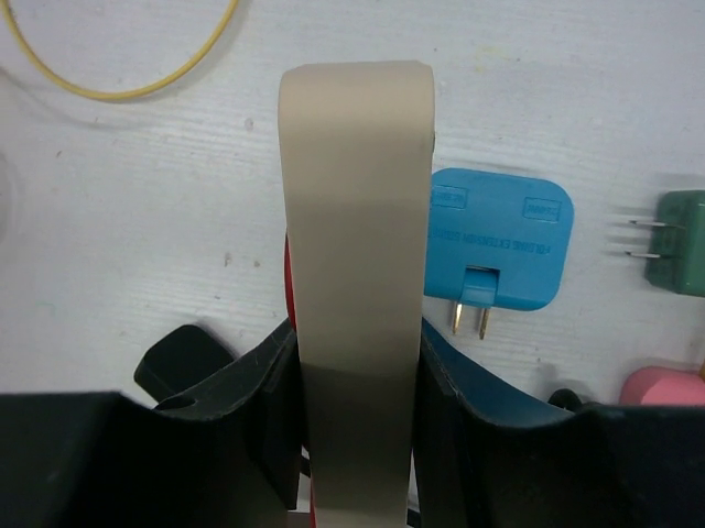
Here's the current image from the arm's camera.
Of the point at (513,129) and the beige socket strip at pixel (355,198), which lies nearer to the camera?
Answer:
beige socket strip at pixel (355,198)
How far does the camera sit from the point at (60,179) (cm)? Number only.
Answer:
21.7
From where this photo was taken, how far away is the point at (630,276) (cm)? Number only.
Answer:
19.1
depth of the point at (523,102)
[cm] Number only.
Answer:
18.6
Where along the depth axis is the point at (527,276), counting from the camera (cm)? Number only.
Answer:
18.0
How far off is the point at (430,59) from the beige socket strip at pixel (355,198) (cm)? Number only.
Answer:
14.1
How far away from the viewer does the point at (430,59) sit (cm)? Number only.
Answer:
18.8
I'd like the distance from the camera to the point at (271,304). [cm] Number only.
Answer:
21.3
